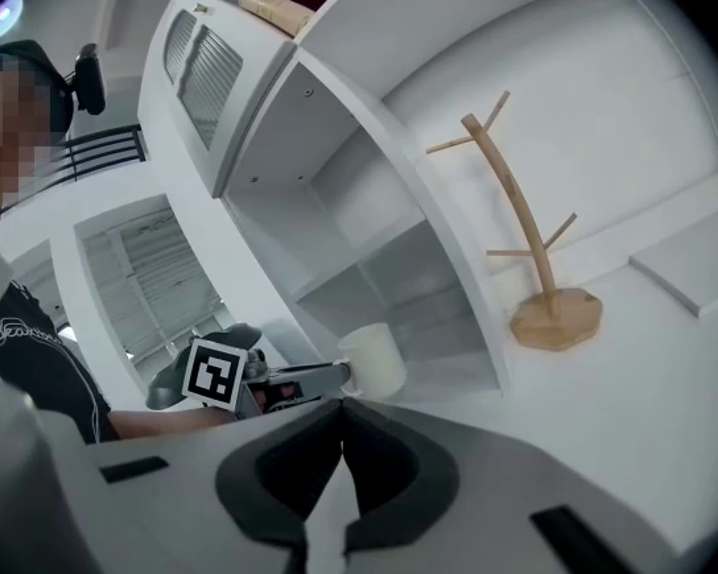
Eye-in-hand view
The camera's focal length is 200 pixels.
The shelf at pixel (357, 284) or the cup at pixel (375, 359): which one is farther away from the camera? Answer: The shelf
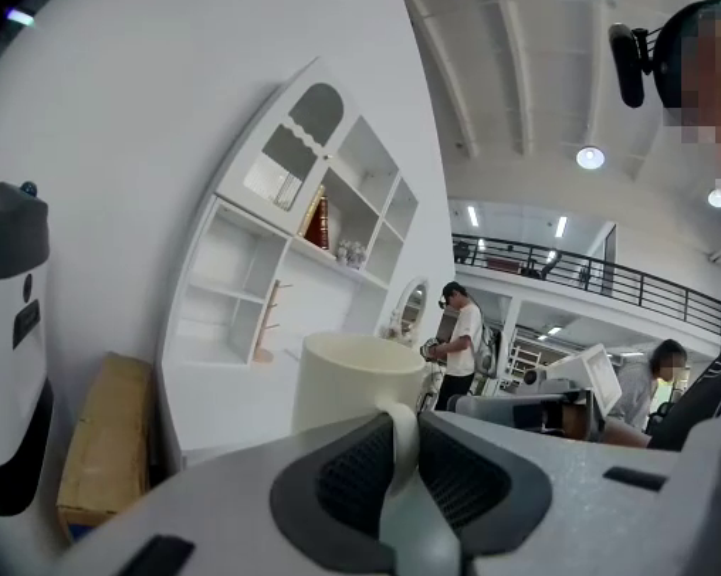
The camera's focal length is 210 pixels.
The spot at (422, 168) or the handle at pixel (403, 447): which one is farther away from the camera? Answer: The spot at (422, 168)
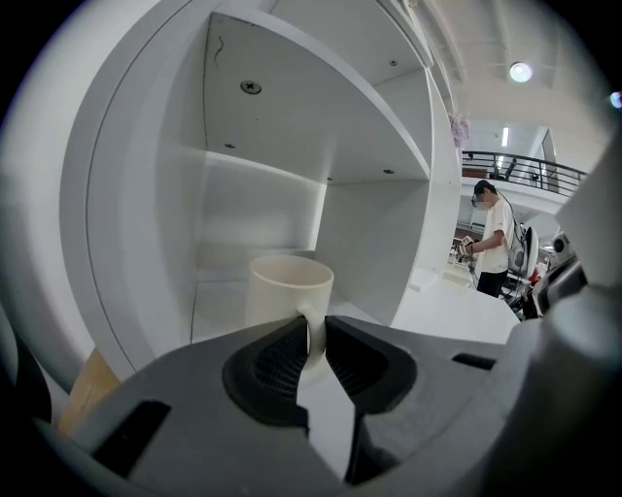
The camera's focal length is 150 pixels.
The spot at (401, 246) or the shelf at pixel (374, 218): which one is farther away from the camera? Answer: The shelf at pixel (374, 218)
